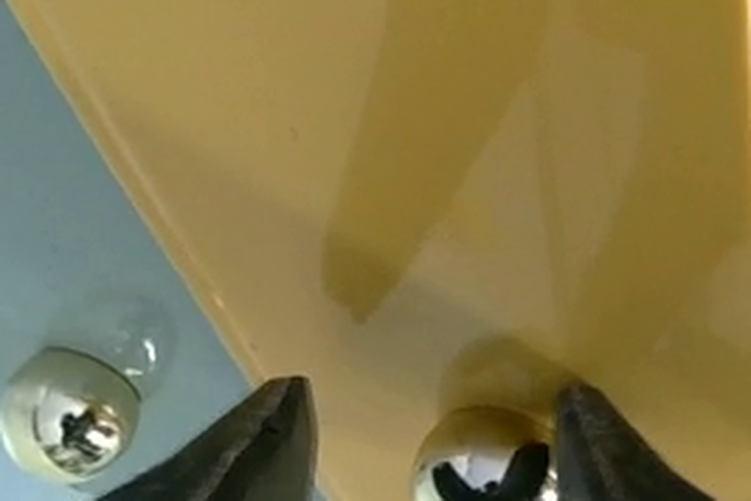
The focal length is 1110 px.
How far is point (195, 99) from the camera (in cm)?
12.3
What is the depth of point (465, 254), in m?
0.132
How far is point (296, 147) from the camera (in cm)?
12.5
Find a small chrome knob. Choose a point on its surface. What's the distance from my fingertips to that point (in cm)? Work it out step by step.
Where the fingertips would meet: pixel (428, 405), depth ≈ 14.9 cm
Small chrome knob: pixel (68, 417), depth ≈ 18.1 cm
Ahead = object depth - fingertip depth = 18.1 - 14.9 = 3.2 cm
Right of the fingertips ≈ -6.0 cm
Down from the fingertips ≈ 0.6 cm
Total distance = √(ahead² + right² + down²) = √(3.2² + (-6.0)² + 0.6²) = 6.8 cm
